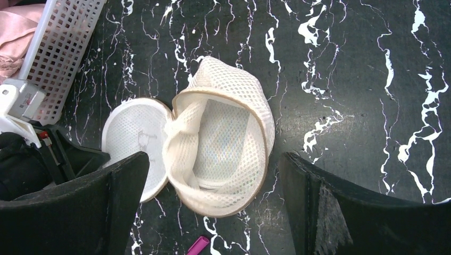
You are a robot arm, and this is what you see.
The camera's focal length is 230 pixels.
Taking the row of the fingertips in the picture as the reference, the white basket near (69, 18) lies above it.
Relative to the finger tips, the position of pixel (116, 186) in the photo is lower.
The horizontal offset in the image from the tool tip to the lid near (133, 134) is 138mm left.
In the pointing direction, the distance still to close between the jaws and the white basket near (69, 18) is 288mm.
